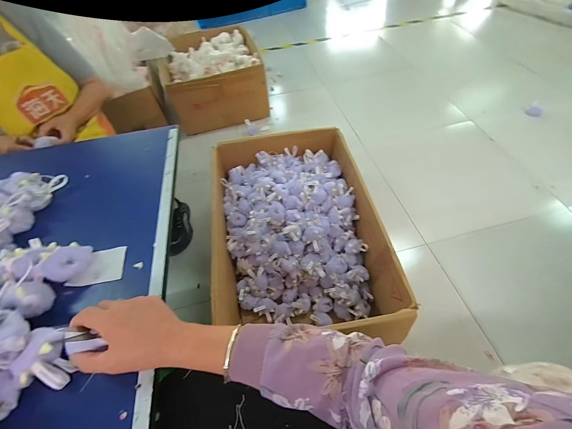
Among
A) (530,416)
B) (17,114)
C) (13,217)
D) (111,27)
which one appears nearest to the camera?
(530,416)

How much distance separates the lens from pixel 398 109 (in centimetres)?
149.3

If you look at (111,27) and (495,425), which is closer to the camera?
(495,425)

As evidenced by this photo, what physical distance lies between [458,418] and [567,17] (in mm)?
2605

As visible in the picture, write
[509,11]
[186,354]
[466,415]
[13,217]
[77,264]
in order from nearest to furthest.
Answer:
[466,415] → [186,354] → [77,264] → [13,217] → [509,11]

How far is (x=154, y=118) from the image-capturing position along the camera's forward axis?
4.623ft

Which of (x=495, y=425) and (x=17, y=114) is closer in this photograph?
(x=495, y=425)

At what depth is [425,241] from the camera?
3.375 feet

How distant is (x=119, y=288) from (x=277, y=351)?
0.274 m

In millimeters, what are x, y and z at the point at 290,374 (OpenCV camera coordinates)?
(5, 184, 315)

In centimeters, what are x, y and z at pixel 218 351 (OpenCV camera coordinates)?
(-8.0, 16.3, 32.7)

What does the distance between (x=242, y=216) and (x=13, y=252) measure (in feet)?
1.943

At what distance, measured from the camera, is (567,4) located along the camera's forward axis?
1.657 m

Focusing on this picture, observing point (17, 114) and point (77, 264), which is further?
point (17, 114)

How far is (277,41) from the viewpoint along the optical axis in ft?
7.924

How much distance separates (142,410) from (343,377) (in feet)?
0.797

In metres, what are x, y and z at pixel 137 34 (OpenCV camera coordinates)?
(-0.717, -0.872, 1.323)

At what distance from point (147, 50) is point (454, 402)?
1733 millimetres

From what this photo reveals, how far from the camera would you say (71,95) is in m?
0.833

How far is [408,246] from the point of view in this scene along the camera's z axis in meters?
1.059

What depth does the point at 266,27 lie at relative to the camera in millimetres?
2282

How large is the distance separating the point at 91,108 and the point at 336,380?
105.4 cm

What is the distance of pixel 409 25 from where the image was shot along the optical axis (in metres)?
2.116
